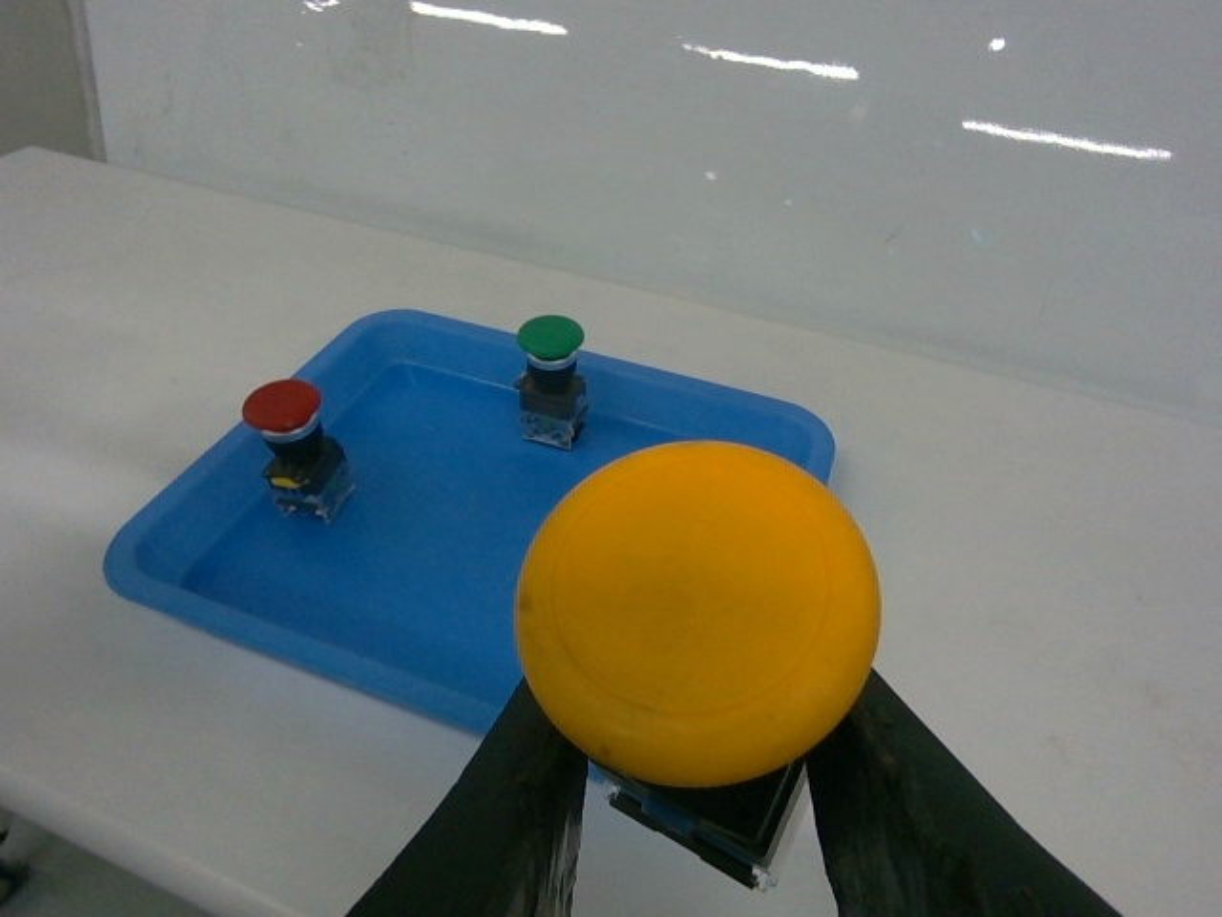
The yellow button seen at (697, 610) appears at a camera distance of 2.8in.
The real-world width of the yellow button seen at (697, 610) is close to 1.4in.
